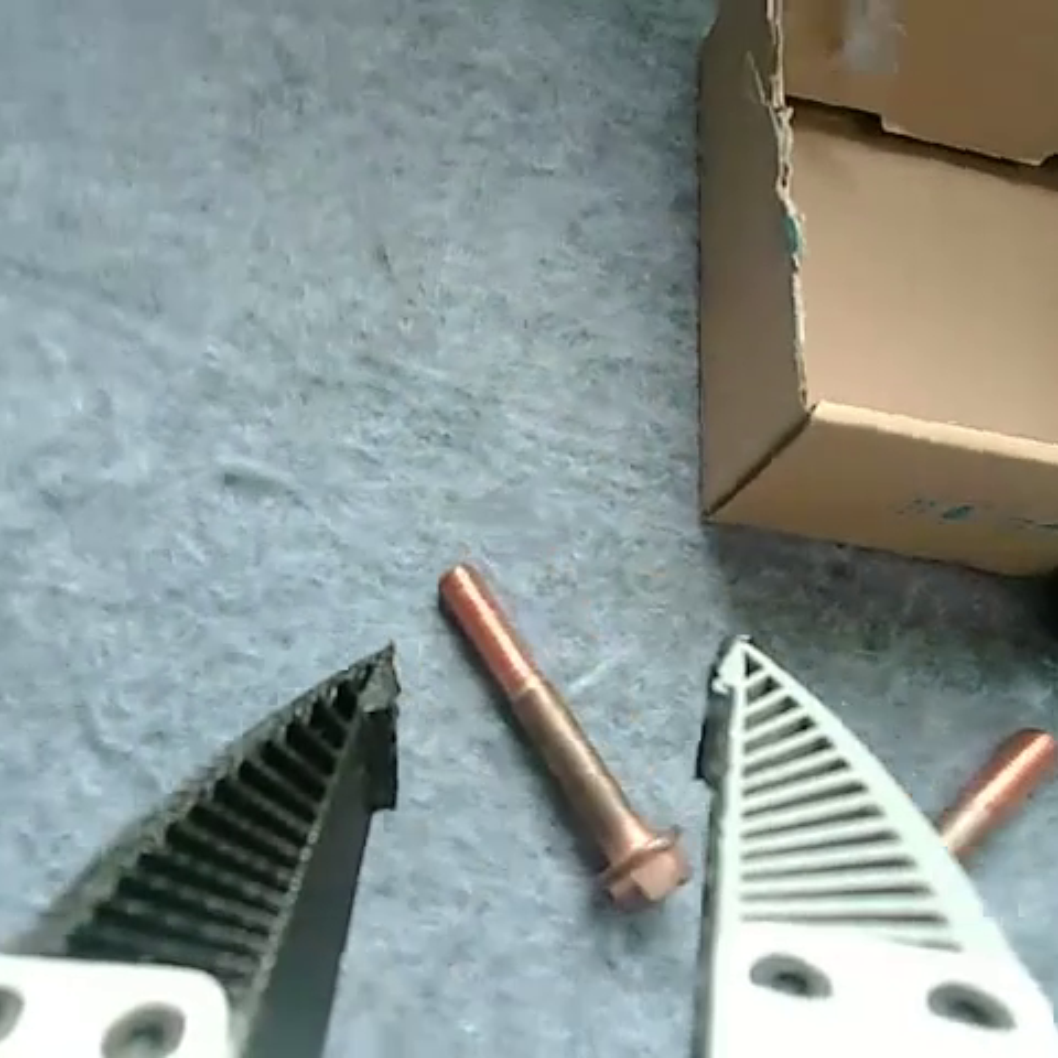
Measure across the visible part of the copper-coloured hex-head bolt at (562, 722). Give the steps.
Physical size ≈ 7.4 cm
Endpoints: (473, 566), (663, 897)
Size in the image = sqrt((663 - 473)^2 + (897 - 566)^2) = 382 px
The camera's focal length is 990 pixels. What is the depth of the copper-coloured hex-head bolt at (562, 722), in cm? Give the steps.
Depth = focal length * physical size / size in the image = 990 * 7.4 / 382 = 19.2 cm
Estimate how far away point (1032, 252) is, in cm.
27.6
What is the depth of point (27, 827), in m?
0.183
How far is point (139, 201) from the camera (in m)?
0.239
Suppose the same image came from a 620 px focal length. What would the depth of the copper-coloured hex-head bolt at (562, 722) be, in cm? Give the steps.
Depth = focal length * physical size / size in the image = 620 * 7.4 / 382 = 12.0 cm
